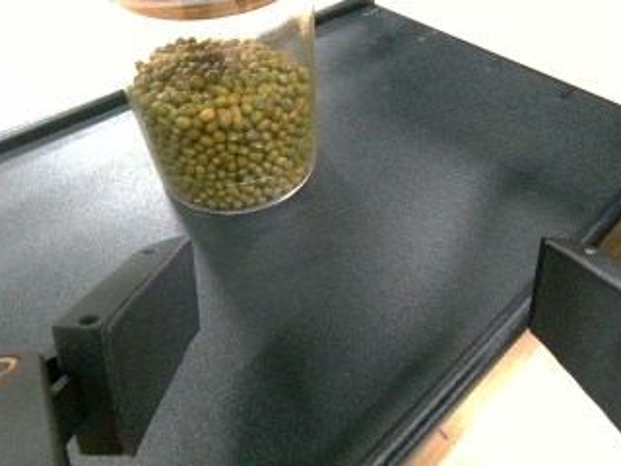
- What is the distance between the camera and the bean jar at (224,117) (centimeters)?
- 12.8 centimeters.
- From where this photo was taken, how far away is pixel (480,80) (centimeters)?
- 21.0 centimeters.
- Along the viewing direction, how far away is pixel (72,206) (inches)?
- 6.5 inches.
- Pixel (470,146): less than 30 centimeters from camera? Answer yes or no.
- Yes.
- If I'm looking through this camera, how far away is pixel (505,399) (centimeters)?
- 12.6 centimeters.
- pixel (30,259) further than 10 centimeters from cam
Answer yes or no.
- Yes.
